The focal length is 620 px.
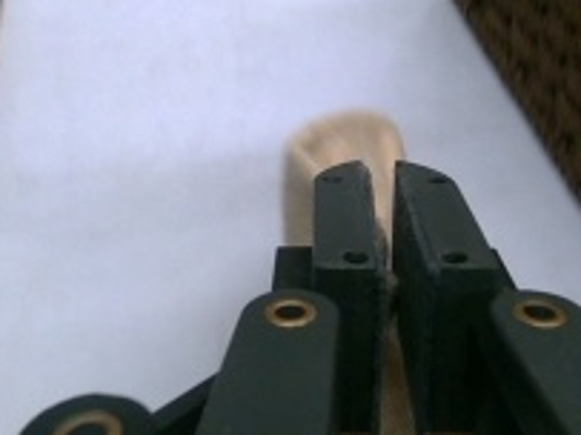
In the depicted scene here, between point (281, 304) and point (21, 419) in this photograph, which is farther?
point (21, 419)

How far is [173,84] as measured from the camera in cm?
24.9

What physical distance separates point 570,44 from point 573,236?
64mm

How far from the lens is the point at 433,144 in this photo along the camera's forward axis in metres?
0.230

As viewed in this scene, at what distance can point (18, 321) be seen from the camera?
0.618 feet

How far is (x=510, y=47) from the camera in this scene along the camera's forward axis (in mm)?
238

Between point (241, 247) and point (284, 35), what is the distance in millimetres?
110

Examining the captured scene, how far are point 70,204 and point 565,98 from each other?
6.83 inches

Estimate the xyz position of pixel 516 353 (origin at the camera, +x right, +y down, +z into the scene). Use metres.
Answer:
(0.024, 0.014, 0.066)

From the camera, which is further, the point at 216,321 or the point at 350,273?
the point at 216,321

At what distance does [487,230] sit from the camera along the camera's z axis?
20.7 centimetres

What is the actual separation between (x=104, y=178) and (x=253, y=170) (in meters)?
0.052

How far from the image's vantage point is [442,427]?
84 millimetres

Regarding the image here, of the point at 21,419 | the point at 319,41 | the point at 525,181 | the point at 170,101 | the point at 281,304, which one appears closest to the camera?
the point at 281,304

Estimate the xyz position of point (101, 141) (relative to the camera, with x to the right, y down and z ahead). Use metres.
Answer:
(-0.069, -0.028, 0.230)

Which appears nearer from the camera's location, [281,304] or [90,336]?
[281,304]

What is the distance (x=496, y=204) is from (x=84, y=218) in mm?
140

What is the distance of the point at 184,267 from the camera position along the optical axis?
0.200 metres

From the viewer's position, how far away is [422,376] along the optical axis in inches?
3.33

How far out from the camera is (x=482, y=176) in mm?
221

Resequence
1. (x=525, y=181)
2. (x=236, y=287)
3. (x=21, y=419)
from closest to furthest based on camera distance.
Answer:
(x=21, y=419), (x=236, y=287), (x=525, y=181)

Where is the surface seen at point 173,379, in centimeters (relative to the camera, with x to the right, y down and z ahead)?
(-3.3, 4.5, 17.8)

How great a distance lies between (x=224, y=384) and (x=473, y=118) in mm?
200
